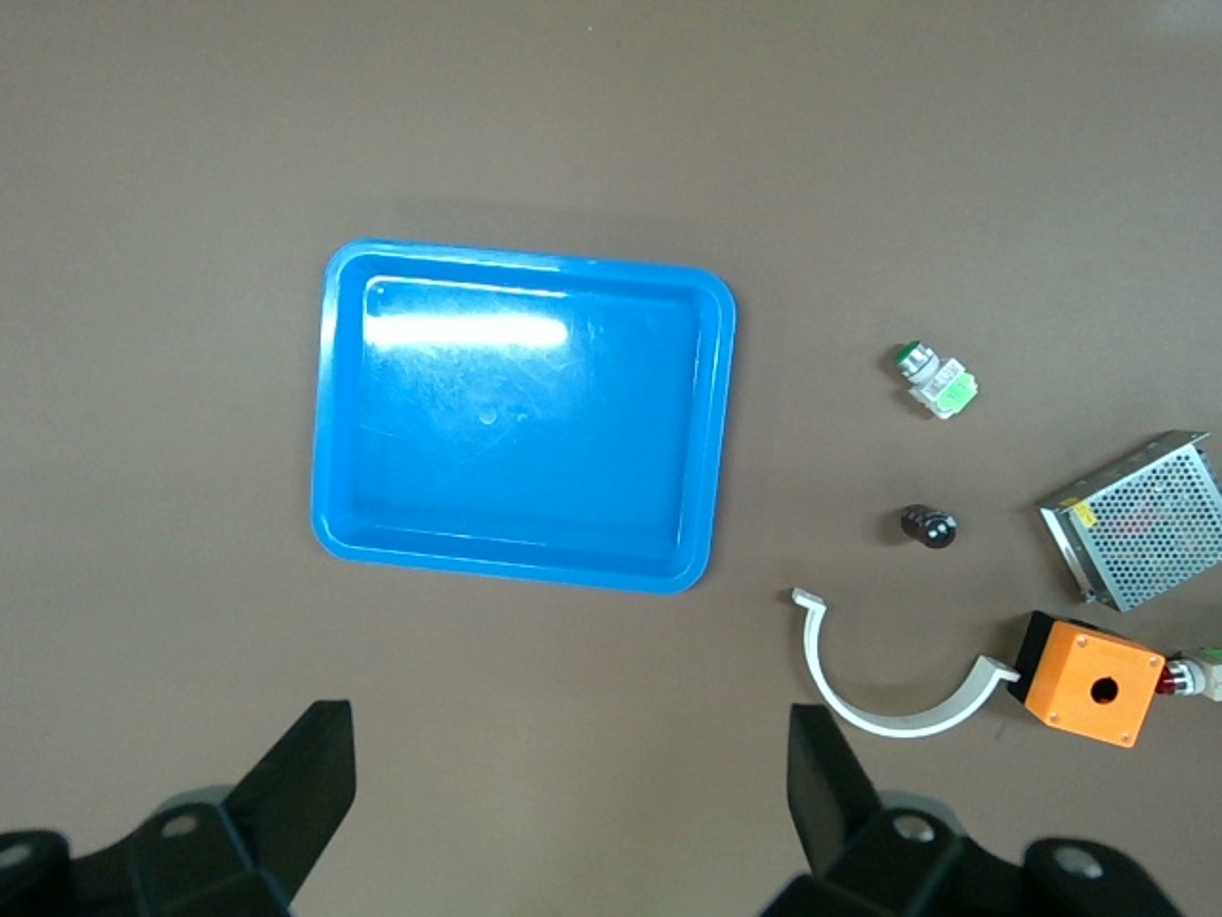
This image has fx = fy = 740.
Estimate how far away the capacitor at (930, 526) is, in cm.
55.8
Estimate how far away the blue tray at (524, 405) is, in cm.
60.4
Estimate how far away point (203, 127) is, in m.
0.613
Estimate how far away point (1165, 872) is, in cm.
64.8
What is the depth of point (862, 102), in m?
0.591
